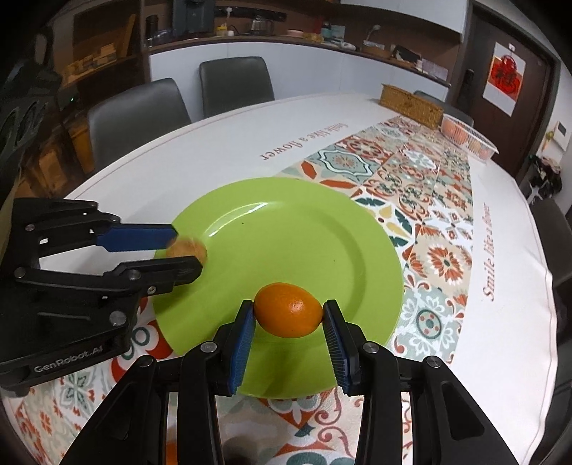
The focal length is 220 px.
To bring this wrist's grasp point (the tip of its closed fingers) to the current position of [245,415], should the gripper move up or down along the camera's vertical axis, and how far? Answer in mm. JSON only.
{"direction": "down", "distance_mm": 80}

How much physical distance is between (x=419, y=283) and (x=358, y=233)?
0.083 m

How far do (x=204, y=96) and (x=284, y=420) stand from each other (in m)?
1.037

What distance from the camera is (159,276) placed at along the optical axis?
98 mm

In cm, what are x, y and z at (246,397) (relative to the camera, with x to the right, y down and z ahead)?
(-3.0, 10.6, 12.6)

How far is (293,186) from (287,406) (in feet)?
0.704

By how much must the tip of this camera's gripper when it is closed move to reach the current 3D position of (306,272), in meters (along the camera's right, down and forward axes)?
(0.014, -0.014, 0.061)

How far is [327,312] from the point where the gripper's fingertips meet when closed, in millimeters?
30

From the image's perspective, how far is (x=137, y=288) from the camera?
80 mm

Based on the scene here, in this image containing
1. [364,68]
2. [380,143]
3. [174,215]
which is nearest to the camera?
[174,215]

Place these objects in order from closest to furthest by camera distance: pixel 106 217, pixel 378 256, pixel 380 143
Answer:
pixel 106 217
pixel 378 256
pixel 380 143

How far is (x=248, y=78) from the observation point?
2.656 ft

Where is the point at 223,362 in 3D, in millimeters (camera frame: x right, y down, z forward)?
(-24, 42, 70)

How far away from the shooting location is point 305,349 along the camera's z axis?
0.468ft

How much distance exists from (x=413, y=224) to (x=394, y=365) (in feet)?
0.775

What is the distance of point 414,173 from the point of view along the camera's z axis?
13.50 inches

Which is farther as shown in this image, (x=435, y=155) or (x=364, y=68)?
(x=364, y=68)

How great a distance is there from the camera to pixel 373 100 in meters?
0.751

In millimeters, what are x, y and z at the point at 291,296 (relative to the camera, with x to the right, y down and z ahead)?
(1, 26, 110)

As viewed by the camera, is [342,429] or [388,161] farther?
[388,161]

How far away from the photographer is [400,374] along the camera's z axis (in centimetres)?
6.1

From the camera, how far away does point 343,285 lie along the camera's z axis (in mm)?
183

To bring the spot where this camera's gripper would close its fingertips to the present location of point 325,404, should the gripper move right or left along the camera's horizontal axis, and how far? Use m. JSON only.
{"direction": "right", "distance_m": 0.024}

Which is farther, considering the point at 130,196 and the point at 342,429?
the point at 130,196

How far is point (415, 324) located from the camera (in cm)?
16.8

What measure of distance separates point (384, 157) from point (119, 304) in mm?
431

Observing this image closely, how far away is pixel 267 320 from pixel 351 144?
1.261ft
